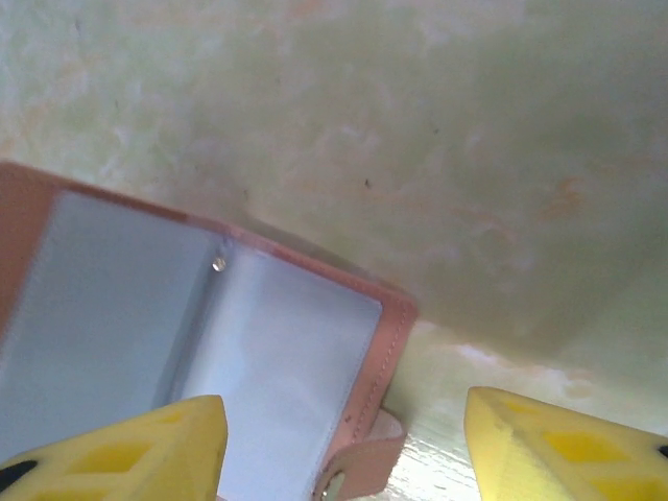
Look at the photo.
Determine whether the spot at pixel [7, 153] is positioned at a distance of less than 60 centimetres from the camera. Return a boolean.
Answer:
True
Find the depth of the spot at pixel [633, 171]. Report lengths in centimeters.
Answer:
About 12.1 centimetres
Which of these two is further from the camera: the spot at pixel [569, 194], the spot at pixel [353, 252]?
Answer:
The spot at pixel [353, 252]
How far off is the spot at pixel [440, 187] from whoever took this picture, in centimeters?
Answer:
About 14.2 centimetres
